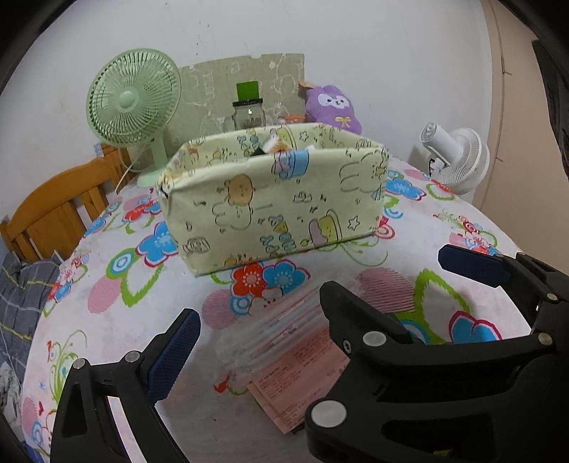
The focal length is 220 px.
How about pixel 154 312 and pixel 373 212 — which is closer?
pixel 154 312

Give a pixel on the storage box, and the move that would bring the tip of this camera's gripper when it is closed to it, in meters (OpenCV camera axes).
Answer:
[273,199], offset (-0.010, -0.072, 0.033)

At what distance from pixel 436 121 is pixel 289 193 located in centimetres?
94.2

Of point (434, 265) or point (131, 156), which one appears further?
point (131, 156)

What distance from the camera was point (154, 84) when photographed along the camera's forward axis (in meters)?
0.261

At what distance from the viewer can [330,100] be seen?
47.7cm

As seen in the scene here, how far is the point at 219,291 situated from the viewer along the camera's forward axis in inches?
7.09

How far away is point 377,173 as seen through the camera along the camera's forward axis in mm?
173

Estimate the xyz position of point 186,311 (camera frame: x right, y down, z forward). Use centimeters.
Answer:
(-5.3, 3.3, 10.3)

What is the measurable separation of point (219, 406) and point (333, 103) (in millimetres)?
626

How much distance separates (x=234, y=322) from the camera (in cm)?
15.7

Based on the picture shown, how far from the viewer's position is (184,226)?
152mm

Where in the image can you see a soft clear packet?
[280, 342]

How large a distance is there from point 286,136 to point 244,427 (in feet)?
1.015

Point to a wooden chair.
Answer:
(60, 210)

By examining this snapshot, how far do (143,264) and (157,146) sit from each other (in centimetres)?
36.0

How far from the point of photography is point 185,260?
0.178 meters

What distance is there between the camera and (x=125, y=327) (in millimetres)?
149

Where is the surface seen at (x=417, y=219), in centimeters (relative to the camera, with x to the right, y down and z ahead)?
(17.0, -3.8, 24.6)

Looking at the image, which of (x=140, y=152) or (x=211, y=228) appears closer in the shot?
(x=211, y=228)
